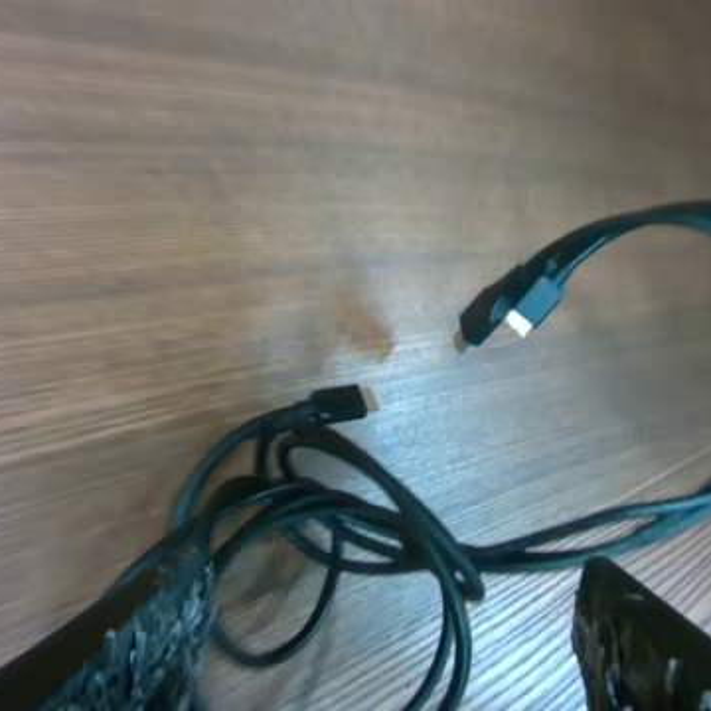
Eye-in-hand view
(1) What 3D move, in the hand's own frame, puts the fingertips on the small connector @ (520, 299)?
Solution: right: 0.052 meters, down: 0.027 meters, forward: 0.189 meters
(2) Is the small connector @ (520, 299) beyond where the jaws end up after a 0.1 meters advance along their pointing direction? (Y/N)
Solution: Y
